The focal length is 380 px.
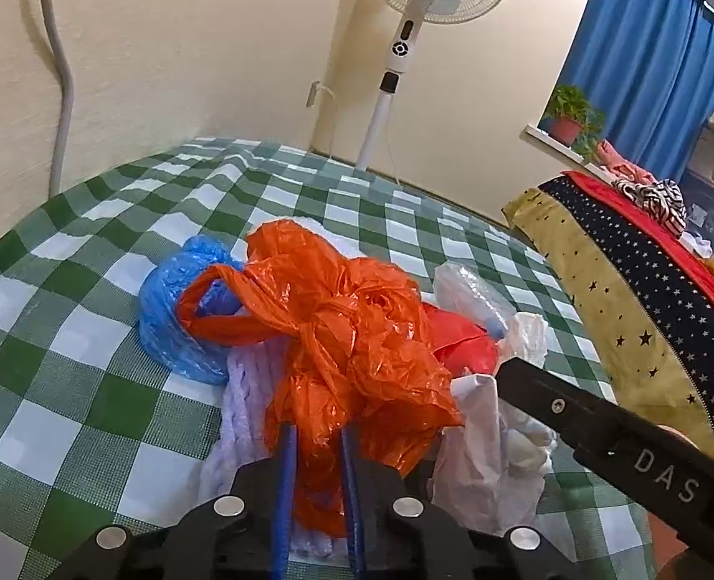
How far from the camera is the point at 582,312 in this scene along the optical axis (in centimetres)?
64.8

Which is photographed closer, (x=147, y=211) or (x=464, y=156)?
(x=147, y=211)

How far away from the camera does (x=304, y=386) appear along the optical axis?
12.6cm

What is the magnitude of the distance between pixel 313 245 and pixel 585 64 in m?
2.286

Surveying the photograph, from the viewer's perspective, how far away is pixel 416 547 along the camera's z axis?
0.062 meters

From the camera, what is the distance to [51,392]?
11.8cm

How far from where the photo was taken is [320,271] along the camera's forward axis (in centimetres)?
15.8

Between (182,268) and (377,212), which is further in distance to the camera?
(377,212)

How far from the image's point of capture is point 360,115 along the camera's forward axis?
4.413 ft

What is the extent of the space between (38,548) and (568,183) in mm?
1132

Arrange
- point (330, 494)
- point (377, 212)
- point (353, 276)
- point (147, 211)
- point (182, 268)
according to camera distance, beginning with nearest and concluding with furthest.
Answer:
point (330, 494) → point (353, 276) → point (182, 268) → point (147, 211) → point (377, 212)

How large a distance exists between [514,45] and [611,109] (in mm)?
1054

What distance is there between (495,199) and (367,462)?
61.53 inches

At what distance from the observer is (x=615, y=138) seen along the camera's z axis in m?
1.738

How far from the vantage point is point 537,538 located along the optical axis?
60 mm

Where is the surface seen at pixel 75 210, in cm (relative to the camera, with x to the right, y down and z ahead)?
(-19.3, -6.3, 21.3)

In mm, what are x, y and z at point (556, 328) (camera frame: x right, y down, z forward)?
(182, 30, 316)

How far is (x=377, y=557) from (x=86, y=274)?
19.9cm

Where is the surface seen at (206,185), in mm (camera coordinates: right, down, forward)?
(-126, -93, 303)

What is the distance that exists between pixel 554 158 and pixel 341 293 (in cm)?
155.4

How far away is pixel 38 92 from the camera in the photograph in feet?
0.529

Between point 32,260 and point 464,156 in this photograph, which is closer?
point 32,260

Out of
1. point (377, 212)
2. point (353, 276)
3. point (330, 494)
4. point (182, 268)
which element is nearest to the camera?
point (330, 494)
